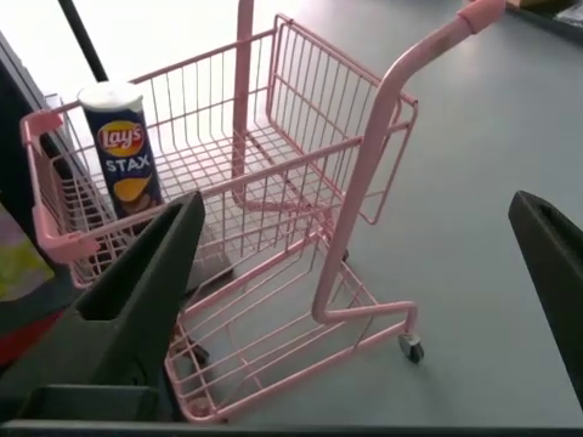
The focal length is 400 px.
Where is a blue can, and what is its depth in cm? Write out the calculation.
Location: (111, 98)
Opposite edges: (97, 154), (147, 138)
Span in pixels = √((147 - 97)² + (154 - 138)²) = 52 px
Actual span ≈ 6.2 cm
Depth = focal length · actual span / span in pixels = 400 · 6.2 / 52 = 47.7 cm
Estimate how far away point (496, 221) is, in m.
1.44
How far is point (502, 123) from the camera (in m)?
1.85
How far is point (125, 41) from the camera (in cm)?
241.9
